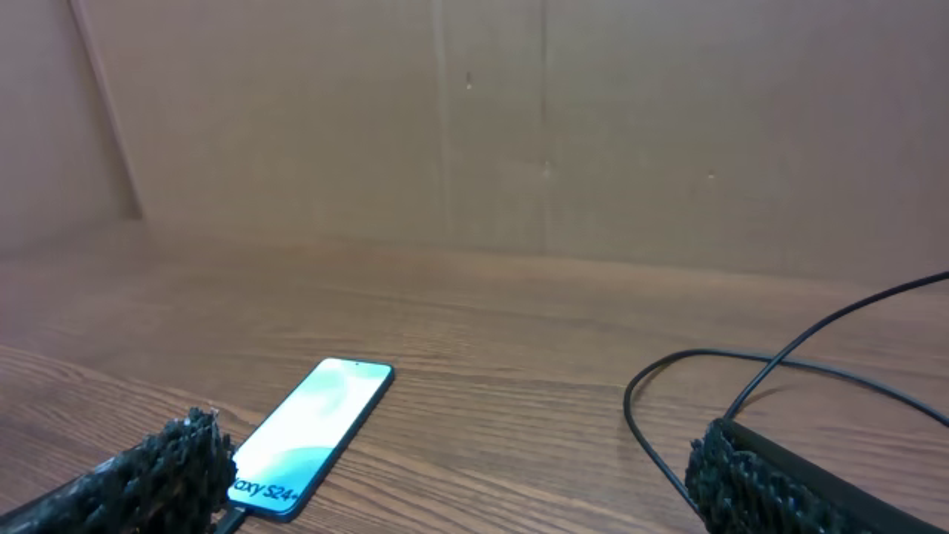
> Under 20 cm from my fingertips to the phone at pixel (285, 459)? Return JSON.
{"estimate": false}
